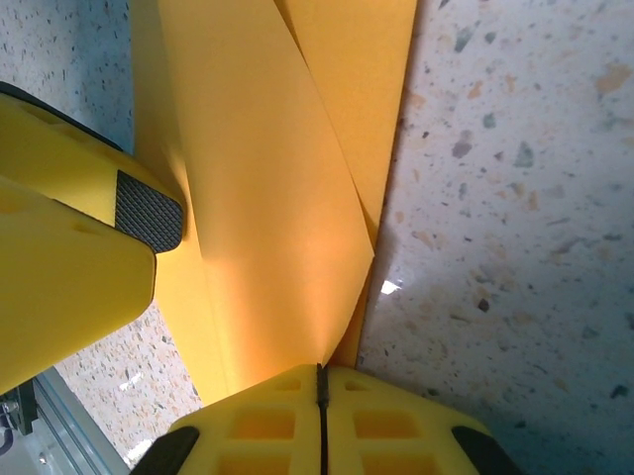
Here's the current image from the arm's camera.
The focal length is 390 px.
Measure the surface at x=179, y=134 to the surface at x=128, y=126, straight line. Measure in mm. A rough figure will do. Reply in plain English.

Approximately 35 mm.

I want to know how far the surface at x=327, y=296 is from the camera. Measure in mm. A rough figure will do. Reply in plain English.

85 mm or so.

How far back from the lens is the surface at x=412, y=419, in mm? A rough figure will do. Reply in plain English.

It's about 68 mm away.

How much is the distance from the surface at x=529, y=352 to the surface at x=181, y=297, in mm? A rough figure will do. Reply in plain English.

Estimated: 103 mm.

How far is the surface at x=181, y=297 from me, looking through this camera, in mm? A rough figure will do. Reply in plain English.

About 128 mm.

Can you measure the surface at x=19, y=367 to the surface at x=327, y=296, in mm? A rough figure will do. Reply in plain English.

Estimated: 56 mm.

